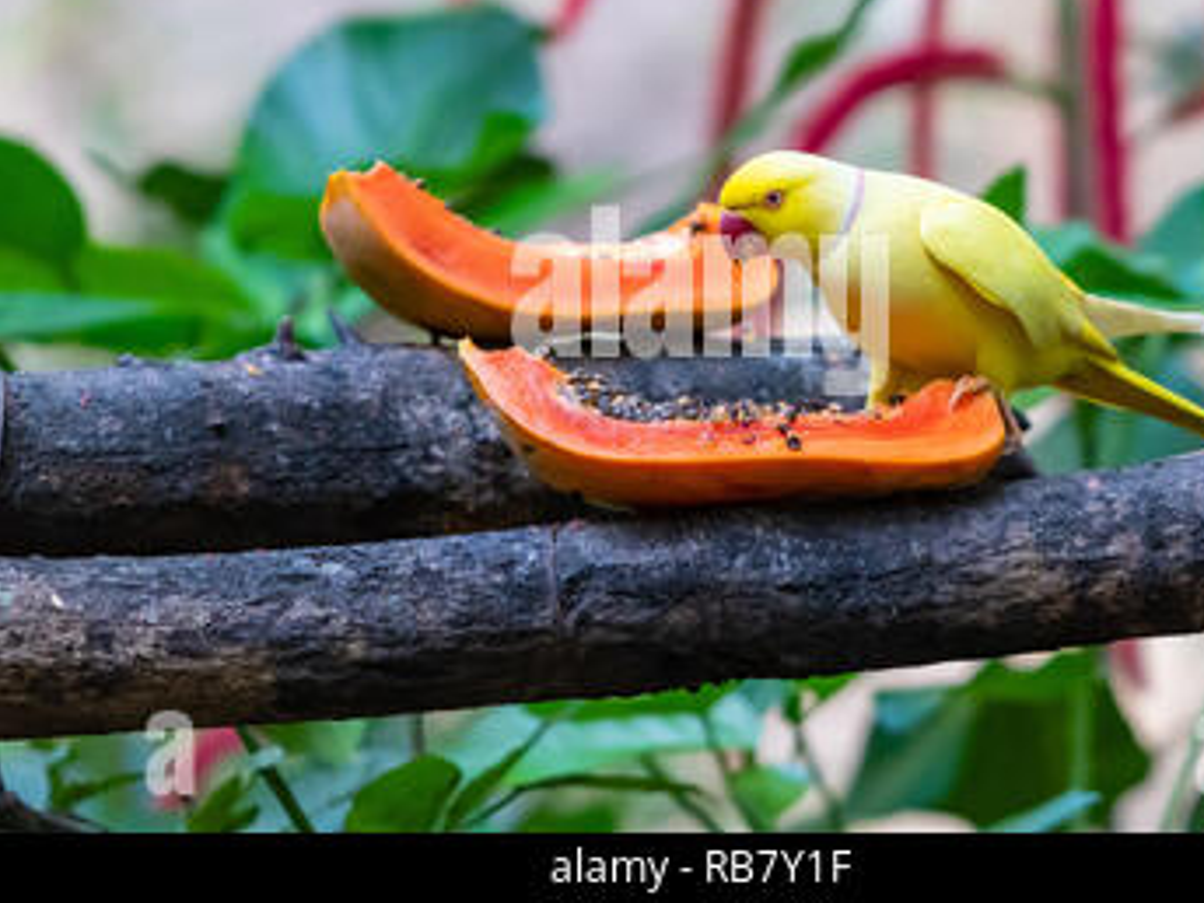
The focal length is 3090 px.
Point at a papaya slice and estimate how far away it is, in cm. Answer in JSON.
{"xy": [733, 439], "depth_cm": 119.1}
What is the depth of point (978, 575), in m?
1.18
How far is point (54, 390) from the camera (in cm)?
122.2
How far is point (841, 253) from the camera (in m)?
1.20
